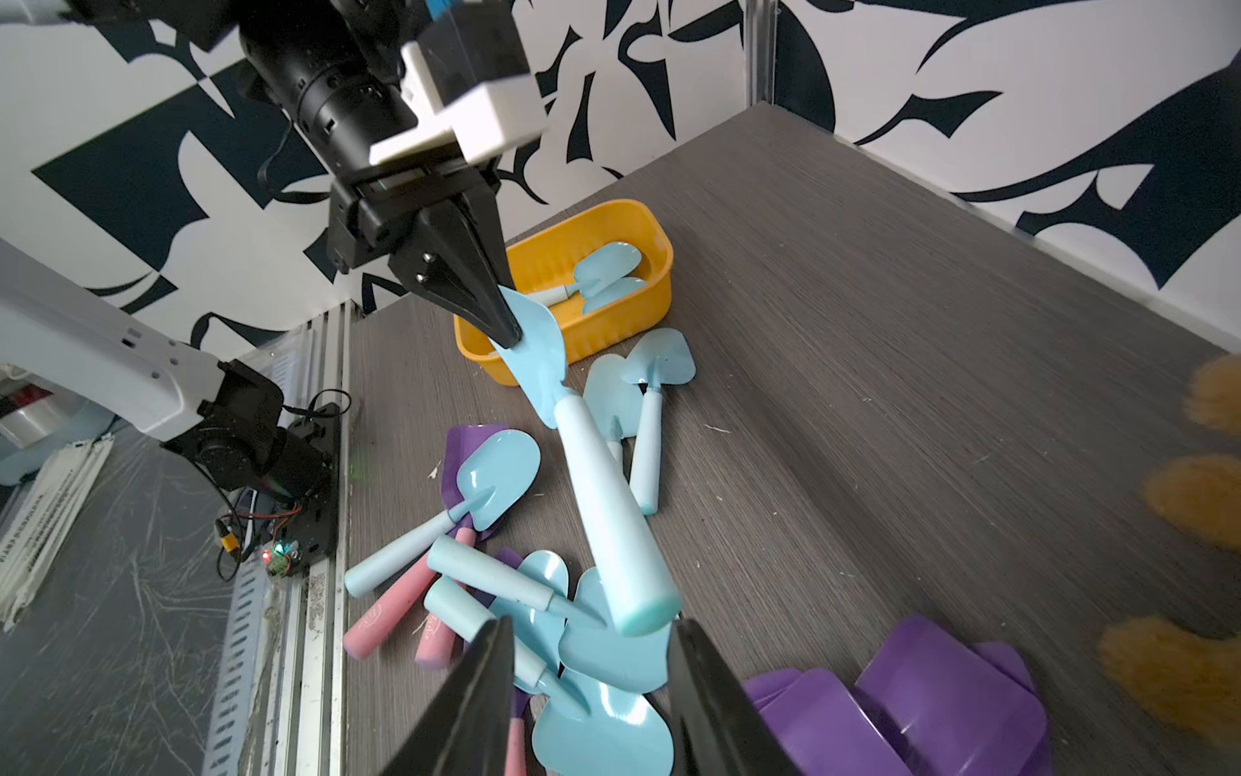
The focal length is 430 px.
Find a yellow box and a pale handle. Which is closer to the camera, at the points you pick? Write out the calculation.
Yellow box: at (545, 257), depth ~ 53.8 cm
Pale handle: at (640, 588), depth ~ 13.2 cm
Comparison: 13.2 < 53.8
Answer: pale handle
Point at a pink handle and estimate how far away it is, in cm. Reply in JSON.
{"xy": [437, 645], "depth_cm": 32.7}
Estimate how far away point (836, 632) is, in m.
0.285
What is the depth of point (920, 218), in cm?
45.4
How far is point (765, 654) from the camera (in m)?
0.289
